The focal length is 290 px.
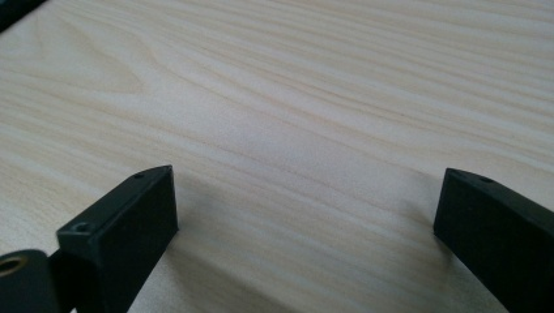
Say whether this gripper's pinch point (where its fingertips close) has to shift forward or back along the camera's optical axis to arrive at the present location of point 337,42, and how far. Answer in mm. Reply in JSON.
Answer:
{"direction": "forward", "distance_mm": 29}

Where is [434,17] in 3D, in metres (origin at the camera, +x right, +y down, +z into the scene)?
(0.084, -0.074, 0.150)

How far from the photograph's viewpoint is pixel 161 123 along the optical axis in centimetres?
11.9

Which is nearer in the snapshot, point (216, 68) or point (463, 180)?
point (463, 180)

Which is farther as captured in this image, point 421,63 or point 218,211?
point 421,63

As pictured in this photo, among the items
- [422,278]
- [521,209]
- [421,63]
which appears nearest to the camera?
[521,209]

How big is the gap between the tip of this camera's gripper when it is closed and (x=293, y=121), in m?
0.022

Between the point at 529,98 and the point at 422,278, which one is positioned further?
the point at 529,98

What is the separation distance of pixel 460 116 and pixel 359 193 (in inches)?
2.32

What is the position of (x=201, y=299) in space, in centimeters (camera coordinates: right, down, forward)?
(-2.3, 4.5, 8.8)

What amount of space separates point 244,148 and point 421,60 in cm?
9.5

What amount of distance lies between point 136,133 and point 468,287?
0.433 feet

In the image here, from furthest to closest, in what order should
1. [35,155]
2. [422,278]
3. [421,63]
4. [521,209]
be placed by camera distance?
[421,63] → [35,155] → [422,278] → [521,209]

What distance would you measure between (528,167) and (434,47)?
0.225ft

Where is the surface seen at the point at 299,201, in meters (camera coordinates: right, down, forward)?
(0.008, 0.016, 0.103)

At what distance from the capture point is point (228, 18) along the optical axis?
5.91 inches

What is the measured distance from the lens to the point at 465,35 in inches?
5.65

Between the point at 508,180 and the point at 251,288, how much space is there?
0.103 metres

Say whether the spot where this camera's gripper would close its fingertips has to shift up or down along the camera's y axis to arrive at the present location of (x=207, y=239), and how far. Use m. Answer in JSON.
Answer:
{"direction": "down", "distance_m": 0.022}

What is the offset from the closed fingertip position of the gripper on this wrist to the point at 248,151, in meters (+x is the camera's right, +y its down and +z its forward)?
(-0.020, -0.008, 0.000)

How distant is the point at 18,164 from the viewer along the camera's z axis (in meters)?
0.109

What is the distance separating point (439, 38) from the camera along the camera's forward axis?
0.143 m

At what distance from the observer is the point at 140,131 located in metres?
0.117

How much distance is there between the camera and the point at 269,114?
0.121 meters

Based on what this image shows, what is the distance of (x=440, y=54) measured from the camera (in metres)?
0.137

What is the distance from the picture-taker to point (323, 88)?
0.128 m

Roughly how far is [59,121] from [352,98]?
12.6 cm
